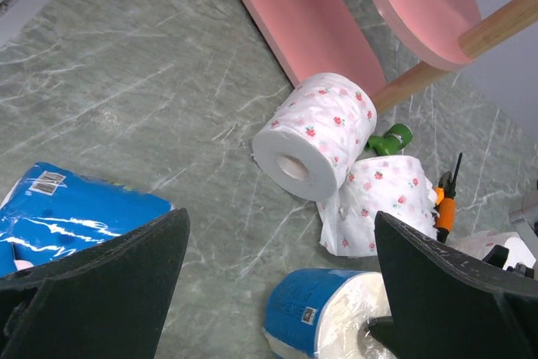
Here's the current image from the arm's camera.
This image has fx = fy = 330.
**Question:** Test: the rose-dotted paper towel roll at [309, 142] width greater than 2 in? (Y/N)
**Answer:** Y.

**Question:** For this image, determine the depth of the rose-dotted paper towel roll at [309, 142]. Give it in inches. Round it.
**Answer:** Roughly 13 in.

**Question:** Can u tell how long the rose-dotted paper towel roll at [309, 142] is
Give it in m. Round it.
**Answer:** Roughly 0.15 m.

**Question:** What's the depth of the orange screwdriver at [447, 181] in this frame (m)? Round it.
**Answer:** Roughly 0.58 m.

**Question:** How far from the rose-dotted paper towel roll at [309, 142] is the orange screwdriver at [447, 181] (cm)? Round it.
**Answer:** Roughly 37 cm.

